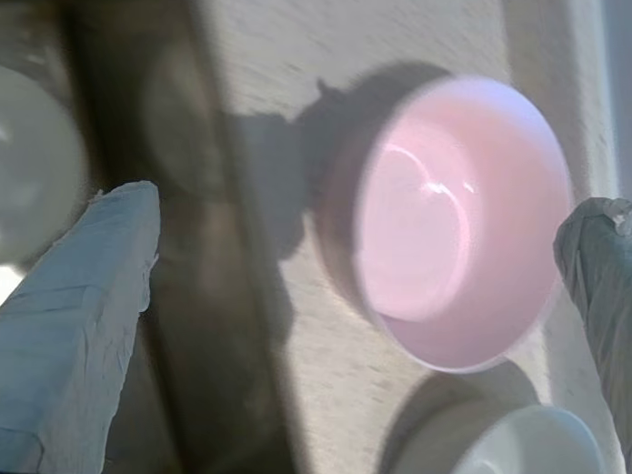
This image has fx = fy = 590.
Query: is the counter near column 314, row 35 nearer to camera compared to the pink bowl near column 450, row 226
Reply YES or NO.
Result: YES.
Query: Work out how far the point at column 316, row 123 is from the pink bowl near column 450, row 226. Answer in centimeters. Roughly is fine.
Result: 9 centimeters.
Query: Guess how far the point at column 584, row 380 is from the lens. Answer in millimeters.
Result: 351 millimeters.
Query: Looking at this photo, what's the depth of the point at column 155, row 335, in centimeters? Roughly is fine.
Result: 42 centimeters.
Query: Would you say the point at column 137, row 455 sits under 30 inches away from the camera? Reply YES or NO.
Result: YES.
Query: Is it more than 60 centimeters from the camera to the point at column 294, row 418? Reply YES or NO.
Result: NO.
